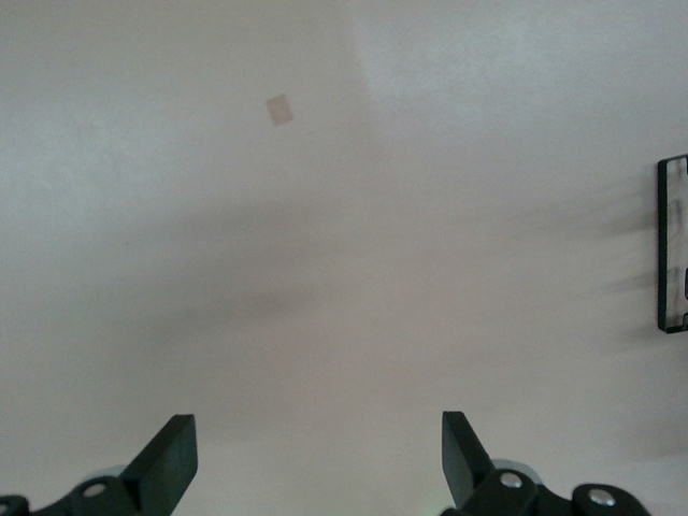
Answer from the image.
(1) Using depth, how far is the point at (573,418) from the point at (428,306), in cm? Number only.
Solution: 27.8
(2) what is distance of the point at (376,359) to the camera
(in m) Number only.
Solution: 0.562
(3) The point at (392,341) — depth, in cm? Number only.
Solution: 55.4
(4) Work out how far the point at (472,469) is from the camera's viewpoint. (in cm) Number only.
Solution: 11.3
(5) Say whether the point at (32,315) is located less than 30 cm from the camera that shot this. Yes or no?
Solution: No.
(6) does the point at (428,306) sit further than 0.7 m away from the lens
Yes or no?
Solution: No.
